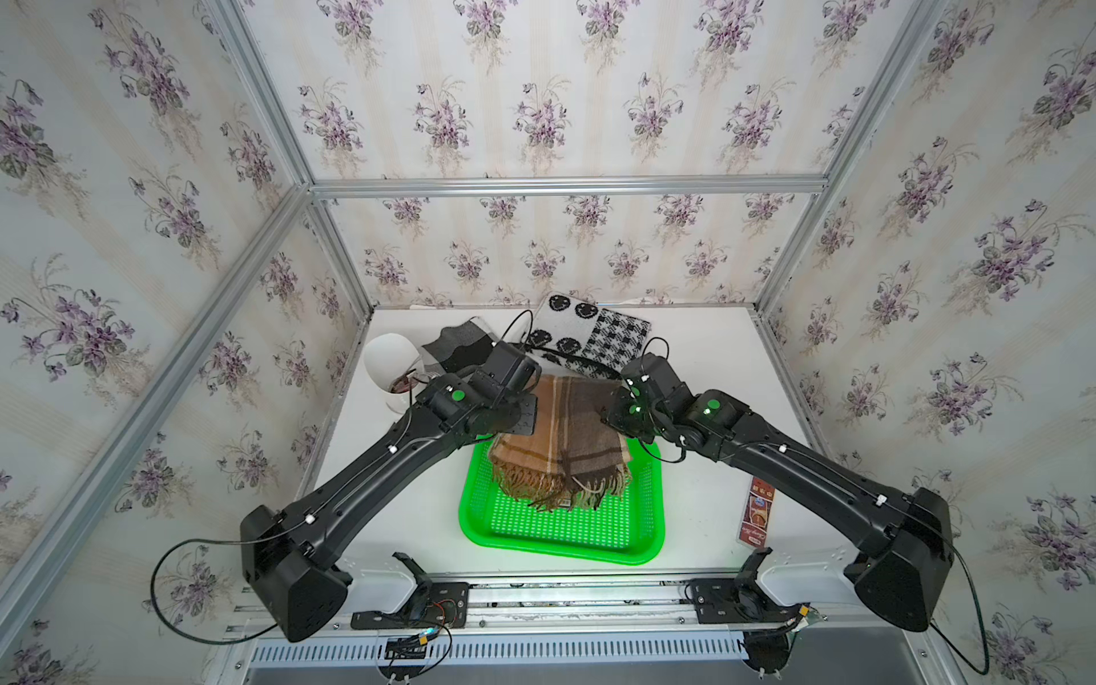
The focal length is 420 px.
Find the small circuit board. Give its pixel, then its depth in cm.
(405, 645), 72.1 cm
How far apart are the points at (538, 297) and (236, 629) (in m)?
0.969
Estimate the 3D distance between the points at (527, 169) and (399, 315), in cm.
57.8
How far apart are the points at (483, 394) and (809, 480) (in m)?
0.397
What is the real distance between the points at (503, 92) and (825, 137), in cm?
70.4
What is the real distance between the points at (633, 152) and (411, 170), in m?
0.511
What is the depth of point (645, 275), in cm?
121.0
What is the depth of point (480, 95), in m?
0.852
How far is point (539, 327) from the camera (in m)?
1.127
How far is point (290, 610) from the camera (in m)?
0.381
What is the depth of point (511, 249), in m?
1.129
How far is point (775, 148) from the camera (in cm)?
93.3
